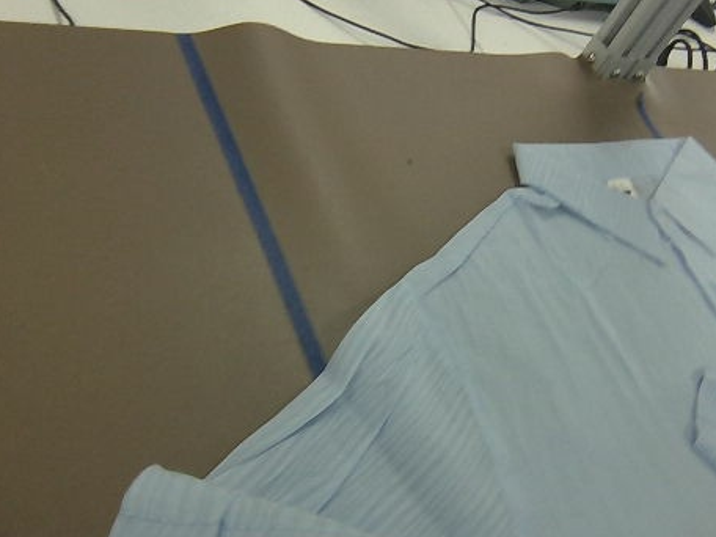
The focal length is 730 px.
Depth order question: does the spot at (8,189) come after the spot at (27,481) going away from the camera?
yep

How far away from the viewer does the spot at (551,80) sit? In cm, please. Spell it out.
sixty-three centimetres

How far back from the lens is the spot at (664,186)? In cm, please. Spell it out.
fifty-nine centimetres

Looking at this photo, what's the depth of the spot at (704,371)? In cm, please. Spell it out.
forty-six centimetres

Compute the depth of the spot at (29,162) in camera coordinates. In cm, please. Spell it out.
thirty-seven centimetres

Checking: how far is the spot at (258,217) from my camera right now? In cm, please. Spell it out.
forty-one centimetres

